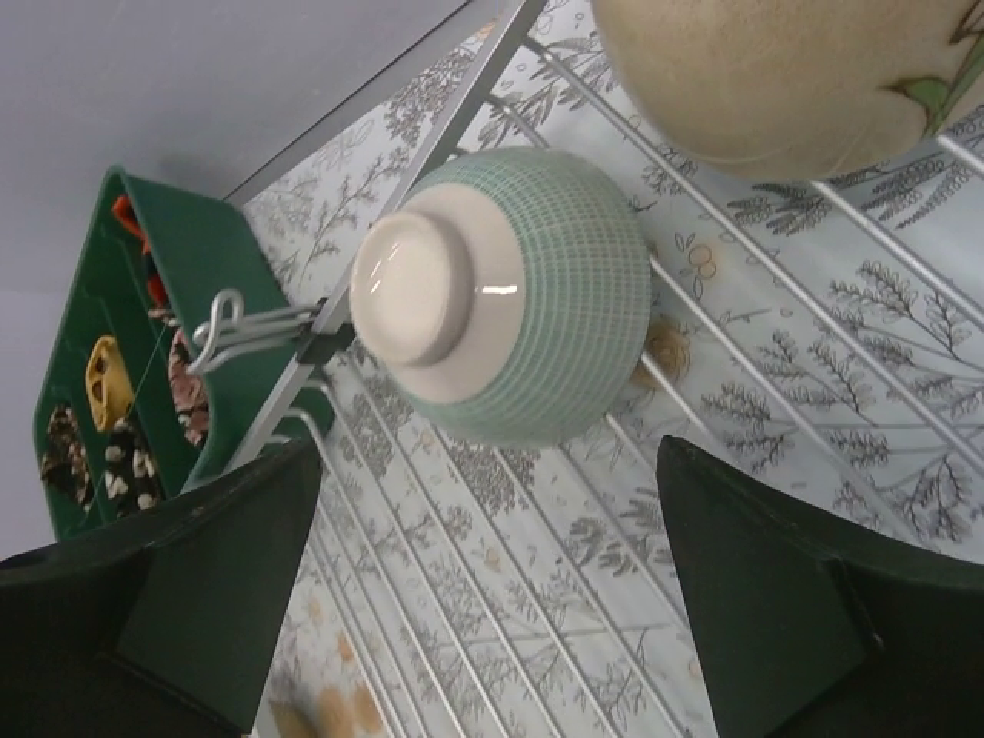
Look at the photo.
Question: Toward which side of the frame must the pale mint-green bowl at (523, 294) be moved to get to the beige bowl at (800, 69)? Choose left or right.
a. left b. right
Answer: b

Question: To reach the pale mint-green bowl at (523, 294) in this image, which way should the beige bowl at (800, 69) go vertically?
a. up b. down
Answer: b

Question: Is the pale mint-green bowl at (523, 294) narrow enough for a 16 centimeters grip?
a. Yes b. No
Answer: a

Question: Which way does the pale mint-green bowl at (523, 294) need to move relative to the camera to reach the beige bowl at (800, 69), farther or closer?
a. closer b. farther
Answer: a

